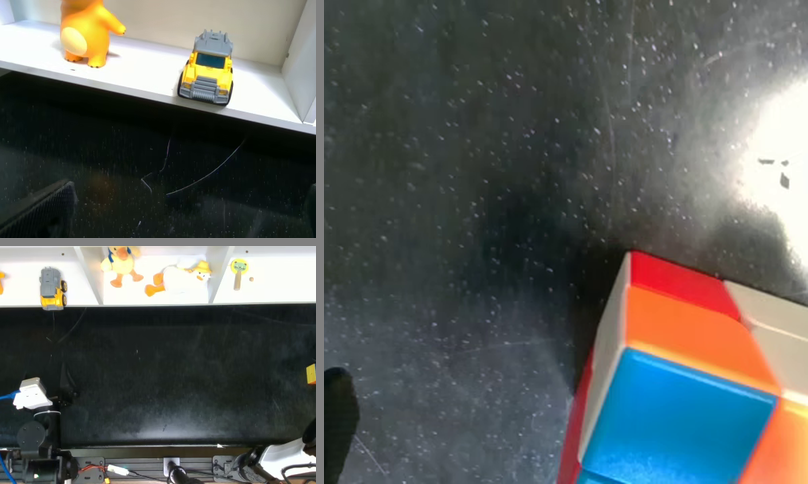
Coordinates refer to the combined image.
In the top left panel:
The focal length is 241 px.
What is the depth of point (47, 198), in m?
0.082
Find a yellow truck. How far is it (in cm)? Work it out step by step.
Pixel: (208, 67)
Opposite edges: (187, 61), (232, 71)
Apparent size = sqrt((232 - 187)**2 + (71 - 61)**2) = 46 px
Physical size ~ 5.2 cm
Depth = focal length * physical size / apparent size = 241 * 5.2 / 46 = 27.2 cm
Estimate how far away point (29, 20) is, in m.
0.498
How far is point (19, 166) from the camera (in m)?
0.301
